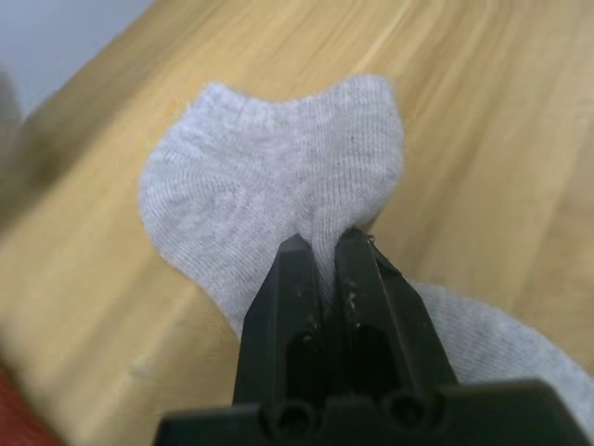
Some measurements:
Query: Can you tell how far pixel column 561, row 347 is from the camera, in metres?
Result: 0.11
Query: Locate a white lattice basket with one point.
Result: Not in the image
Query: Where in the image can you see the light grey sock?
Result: column 270, row 158
